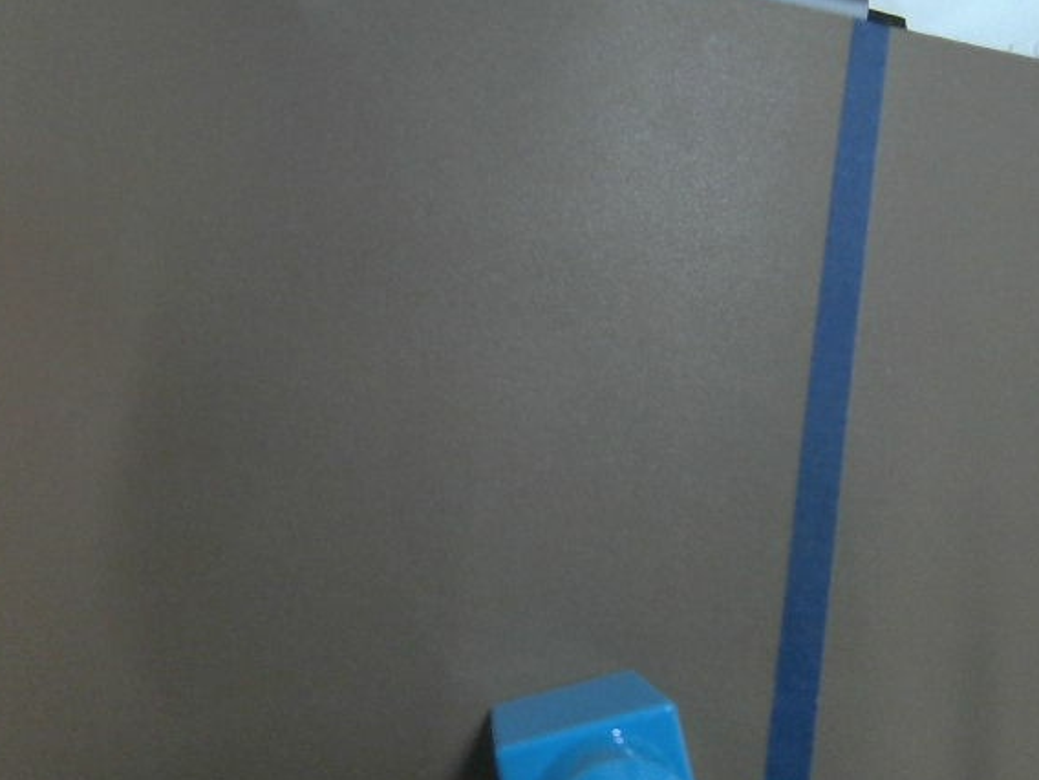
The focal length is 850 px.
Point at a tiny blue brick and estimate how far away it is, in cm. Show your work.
Pixel: (600, 738)
Endpoints: (494, 736), (681, 736)
Apparent size = 681 - 494 = 187 px
True size ~ 3.2 cm
Depth = focal length * true size / apparent size = 850 * 3.2 / 187 = 14.5 cm
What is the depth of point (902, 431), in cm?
19.8
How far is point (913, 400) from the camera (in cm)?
20.0
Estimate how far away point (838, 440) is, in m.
0.196
